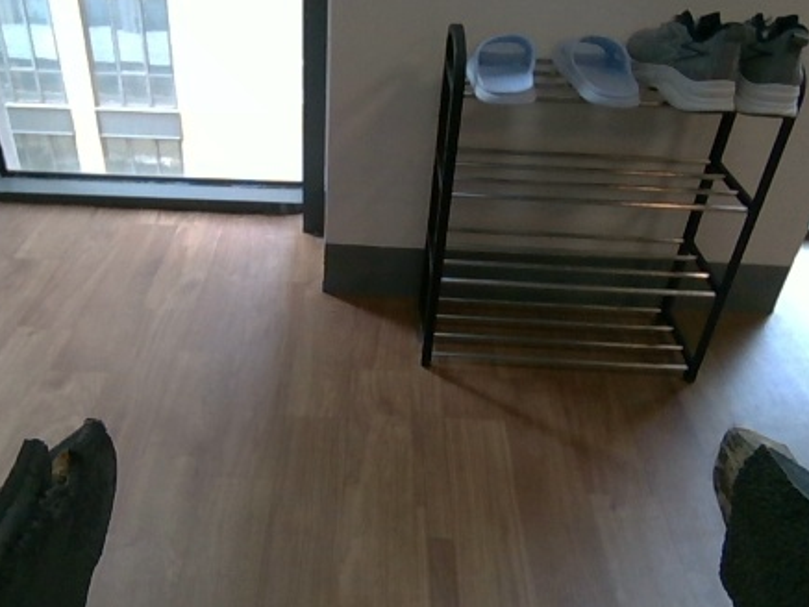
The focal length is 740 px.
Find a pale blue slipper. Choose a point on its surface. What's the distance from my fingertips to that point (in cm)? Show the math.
Where the fingertips would meet: at (406, 446), depth ≈ 10.2 cm
Pale blue slipper: at (595, 63), depth ≈ 107.9 cm
Forward = object depth - fingertip depth = 107.9 - 10.2 = 97.7 cm
Right of the fingertips ≈ 36.2 cm
Down from the fingertips ≈ -35.4 cm
Straight-line distance = √(forward² + right² + down²) = √(97.7² + 36.2² + (-35.4)²) = 110.0 cm
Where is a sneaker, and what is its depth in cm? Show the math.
Pixel: (685, 58)
Edge pixels: (628, 42), (737, 71)
Size in pixels = √((737 - 628)² + (71 - 42)²) = 113 px
True size ≈ 16.1 cm
Depth = focal length · true size / size in pixels = 740 · 16.1 / 113 = 105.4 cm
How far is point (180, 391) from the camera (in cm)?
115.7
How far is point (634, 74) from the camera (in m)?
1.06
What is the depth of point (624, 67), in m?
1.05
